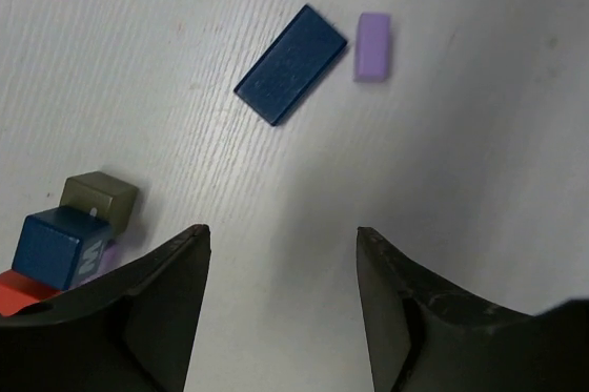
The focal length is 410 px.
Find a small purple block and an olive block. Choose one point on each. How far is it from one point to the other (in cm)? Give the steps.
Small purple block: pixel (373, 45), depth ~ 19.8 cm
Olive block: pixel (101, 201), depth ~ 21.9 cm
Difference in the image plane ~ 16.0 cm
Depth difference = 21.9 - 19.8 = 2.1 cm
Straight-line distance = sqrt(difference in the image plane**2 + depth difference**2) = sqrt(16.0**2 + 2.1**2) = 16.1 cm
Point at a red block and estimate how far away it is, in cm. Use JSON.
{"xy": [9, 295], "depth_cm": 19.8}
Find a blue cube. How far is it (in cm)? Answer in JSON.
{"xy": [62, 246], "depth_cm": 19.1}
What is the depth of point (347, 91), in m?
0.230
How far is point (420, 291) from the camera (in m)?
0.086
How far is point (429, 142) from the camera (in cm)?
23.2
